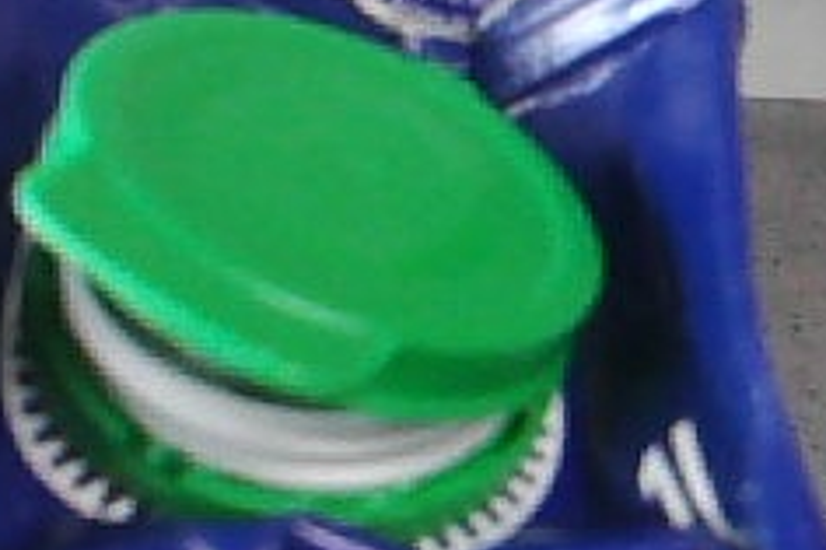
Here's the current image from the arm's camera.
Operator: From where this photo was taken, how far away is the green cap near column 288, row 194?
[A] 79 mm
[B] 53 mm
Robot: A
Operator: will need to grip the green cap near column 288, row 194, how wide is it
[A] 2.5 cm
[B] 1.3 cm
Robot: A
